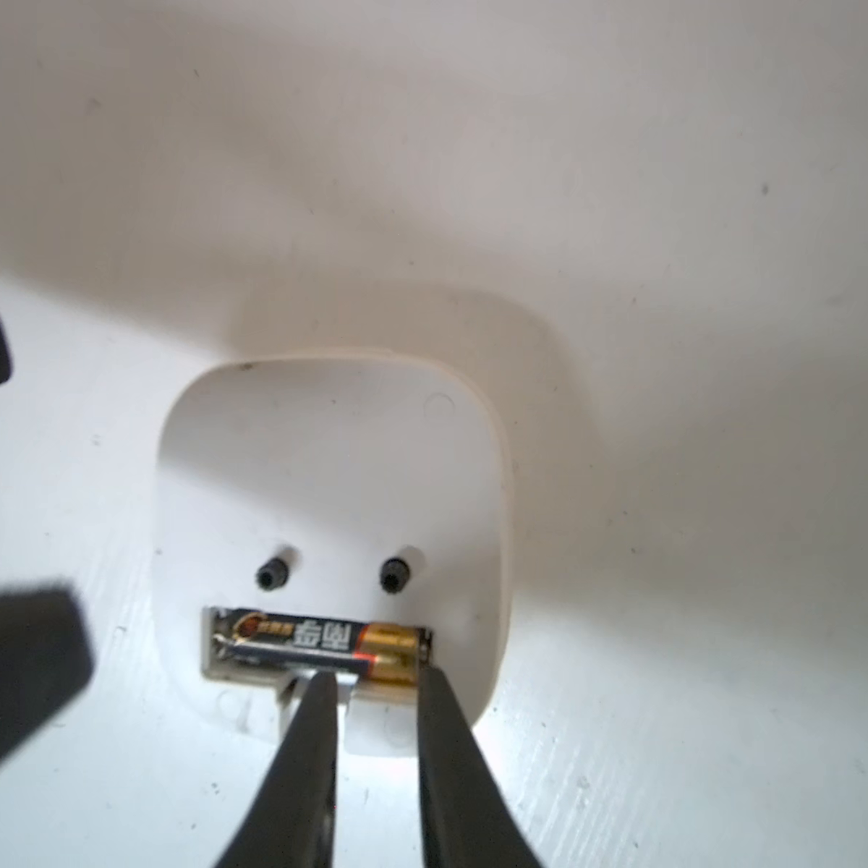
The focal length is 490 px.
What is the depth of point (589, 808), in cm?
13.7
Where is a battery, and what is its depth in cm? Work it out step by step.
Location: (383, 652)
Edges: (210, 631), (428, 658)
Span in the image = √((428 − 210)² + (658 − 631)²) = 220 px
Real span ≈ 6.1 cm
Depth = focal length × real span / span in the image = 490 × 6.1 / 220 = 13.6 cm
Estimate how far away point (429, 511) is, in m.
0.128
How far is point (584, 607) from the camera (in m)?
0.137
